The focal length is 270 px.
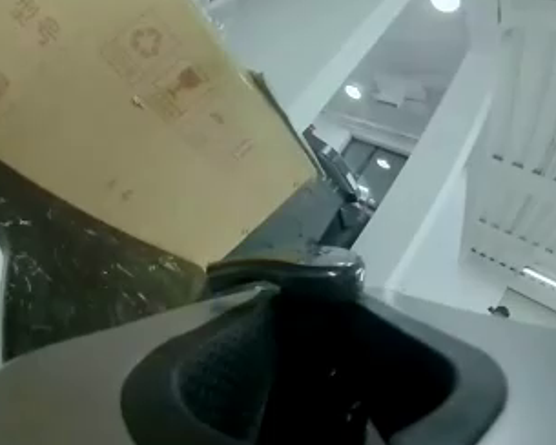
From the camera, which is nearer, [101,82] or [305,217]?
[101,82]

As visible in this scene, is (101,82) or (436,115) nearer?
(101,82)

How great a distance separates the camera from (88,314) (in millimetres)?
184

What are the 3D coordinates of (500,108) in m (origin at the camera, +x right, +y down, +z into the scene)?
(2.001, -0.937, 1.854)

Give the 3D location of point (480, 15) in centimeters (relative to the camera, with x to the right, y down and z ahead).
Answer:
(120.4, -117.6, 106.4)

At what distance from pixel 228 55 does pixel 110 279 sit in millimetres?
269

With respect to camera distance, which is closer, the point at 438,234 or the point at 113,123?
the point at 113,123

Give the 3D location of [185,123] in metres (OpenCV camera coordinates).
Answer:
(-0.113, -0.114, 0.305)

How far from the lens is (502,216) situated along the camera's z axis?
3.265 meters

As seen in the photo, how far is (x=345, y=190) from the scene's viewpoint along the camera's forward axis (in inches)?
46.38

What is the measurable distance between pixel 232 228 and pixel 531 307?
6402 millimetres

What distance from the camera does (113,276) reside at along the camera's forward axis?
9.86 inches

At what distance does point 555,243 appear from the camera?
9.413 feet

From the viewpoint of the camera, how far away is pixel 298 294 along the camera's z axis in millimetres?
105

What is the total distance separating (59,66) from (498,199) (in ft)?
13.866

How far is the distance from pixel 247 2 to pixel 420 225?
1.578 metres

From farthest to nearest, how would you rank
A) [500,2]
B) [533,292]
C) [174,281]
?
[533,292]
[500,2]
[174,281]

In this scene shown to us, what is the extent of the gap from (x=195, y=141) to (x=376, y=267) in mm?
1107

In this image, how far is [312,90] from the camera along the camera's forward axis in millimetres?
687

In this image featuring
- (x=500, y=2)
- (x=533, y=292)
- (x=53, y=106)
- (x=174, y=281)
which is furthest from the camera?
(x=533, y=292)

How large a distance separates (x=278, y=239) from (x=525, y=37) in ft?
6.895

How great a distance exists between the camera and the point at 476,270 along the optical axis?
4.734 metres

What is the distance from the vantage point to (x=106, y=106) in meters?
0.251
